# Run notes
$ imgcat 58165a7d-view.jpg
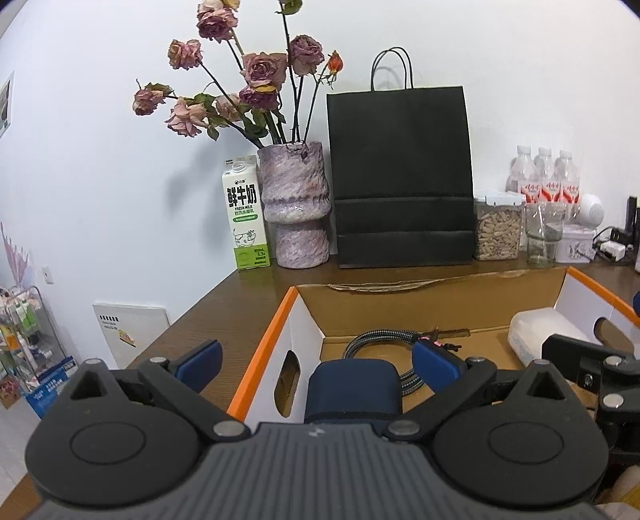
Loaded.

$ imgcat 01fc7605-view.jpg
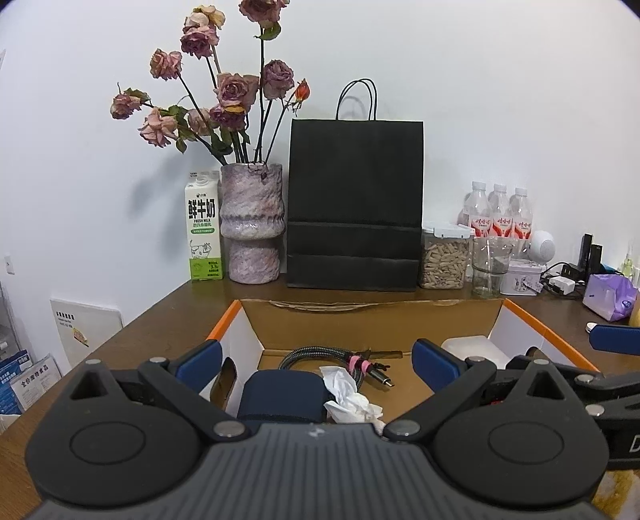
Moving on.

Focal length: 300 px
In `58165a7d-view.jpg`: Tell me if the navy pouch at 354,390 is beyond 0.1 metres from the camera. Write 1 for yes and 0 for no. 1
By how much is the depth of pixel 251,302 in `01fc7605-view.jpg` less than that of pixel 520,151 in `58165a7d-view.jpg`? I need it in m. 0.161
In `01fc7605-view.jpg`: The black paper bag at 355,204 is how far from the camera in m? 0.547
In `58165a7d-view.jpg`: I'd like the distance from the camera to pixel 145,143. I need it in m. 0.684
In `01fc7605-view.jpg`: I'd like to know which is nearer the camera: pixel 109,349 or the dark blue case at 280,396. dark blue case at 280,396
